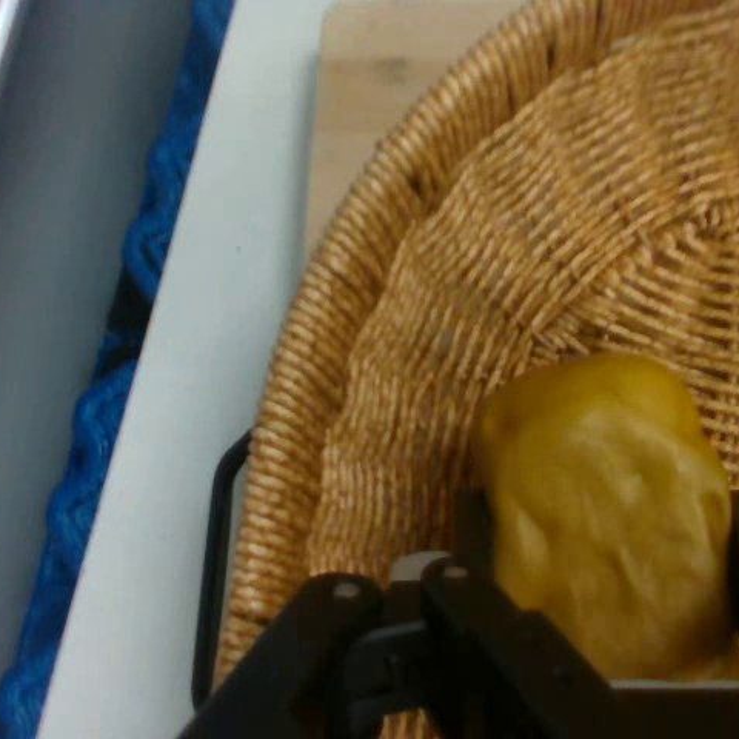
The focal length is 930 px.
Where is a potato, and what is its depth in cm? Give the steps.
Location: (615, 493)
Edges: (493, 531), (729, 509)
Apparent size = sqrt((729 - 493)^2 + (531 - 509)^2) = 237 px
True size ≈ 4.1 cm
Depth = focal length * true size / apparent size = 930 * 4.1 / 237 = 16.1 cm
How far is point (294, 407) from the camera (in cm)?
18.5
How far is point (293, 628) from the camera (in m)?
0.120
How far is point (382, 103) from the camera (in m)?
0.269
